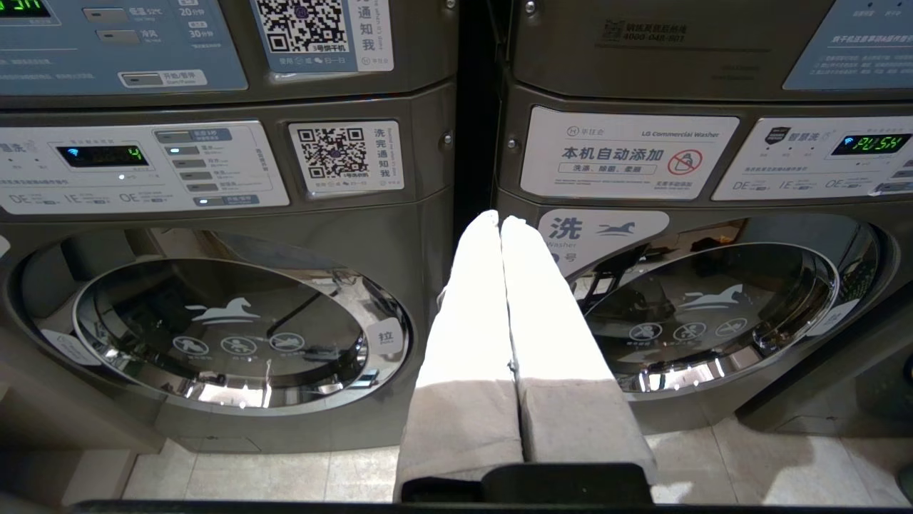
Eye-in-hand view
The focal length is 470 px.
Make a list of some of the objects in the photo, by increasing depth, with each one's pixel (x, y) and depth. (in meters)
1. gray washing machine: [54, 53], 0.347 m
2. gray washing machine: [719, 190], 0.497 m
3. gray washing machine: [264, 278], 0.621 m
4. gray washing machine: [859, 384], 0.957 m

